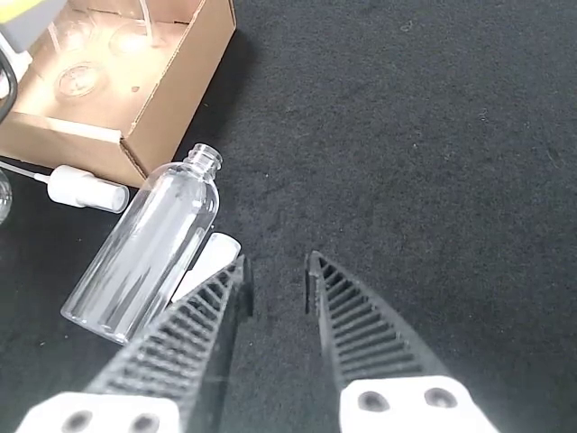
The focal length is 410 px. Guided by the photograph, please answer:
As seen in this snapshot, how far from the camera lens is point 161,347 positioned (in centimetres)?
9.7

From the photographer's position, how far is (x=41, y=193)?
0.800ft

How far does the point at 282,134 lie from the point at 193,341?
0.166m

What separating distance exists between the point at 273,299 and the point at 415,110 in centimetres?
13.8

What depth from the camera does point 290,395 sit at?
0.598 ft

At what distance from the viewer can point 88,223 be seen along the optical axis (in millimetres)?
231

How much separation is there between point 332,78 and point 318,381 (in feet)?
0.584

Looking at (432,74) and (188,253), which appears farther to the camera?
(432,74)

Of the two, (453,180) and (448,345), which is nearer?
(448,345)

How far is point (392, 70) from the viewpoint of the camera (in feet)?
0.844

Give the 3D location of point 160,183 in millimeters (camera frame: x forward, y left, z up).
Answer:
(202, 60, 14)

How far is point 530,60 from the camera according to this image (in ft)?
0.820

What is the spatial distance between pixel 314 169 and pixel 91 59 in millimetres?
171

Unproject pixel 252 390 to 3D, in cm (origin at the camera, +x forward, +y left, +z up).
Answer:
(18.5, 1.4, -8.0)

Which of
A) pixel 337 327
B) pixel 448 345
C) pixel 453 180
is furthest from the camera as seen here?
pixel 453 180

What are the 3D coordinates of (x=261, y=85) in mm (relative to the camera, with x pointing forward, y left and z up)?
(263, 14, 81)

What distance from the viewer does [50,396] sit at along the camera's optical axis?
0.629 feet

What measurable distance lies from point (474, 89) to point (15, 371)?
0.290 meters

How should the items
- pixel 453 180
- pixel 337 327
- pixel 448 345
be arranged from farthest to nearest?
pixel 453 180 → pixel 448 345 → pixel 337 327

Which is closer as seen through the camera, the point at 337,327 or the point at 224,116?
the point at 337,327

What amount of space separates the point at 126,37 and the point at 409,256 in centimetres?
23.3

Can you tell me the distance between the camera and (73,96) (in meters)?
0.263

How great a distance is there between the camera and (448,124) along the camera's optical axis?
0.236 m
